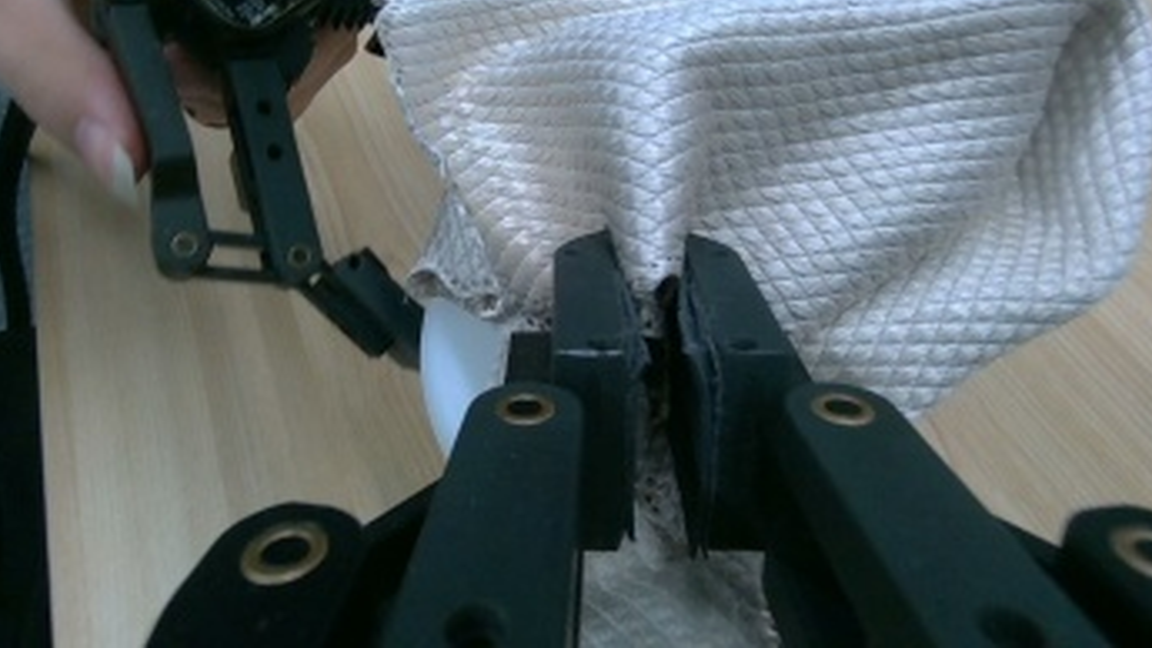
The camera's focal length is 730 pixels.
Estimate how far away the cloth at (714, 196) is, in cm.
10.6
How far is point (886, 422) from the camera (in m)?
0.067
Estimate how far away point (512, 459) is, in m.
0.063
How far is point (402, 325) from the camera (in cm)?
16.5
